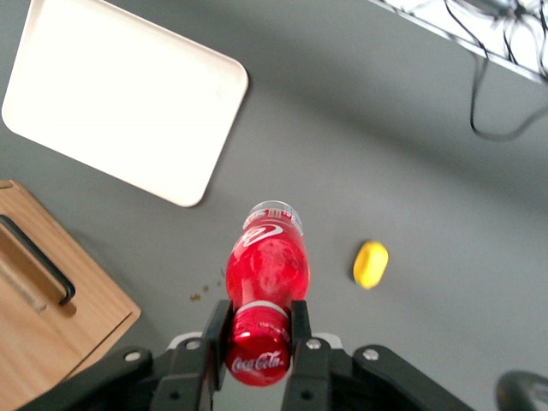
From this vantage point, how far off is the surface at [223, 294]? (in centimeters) 63.0
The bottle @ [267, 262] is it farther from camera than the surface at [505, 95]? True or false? false
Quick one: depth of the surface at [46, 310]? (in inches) 18.6
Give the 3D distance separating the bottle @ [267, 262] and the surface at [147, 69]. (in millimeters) 517
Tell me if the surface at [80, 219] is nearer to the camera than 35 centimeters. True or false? false
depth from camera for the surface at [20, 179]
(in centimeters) 60.1
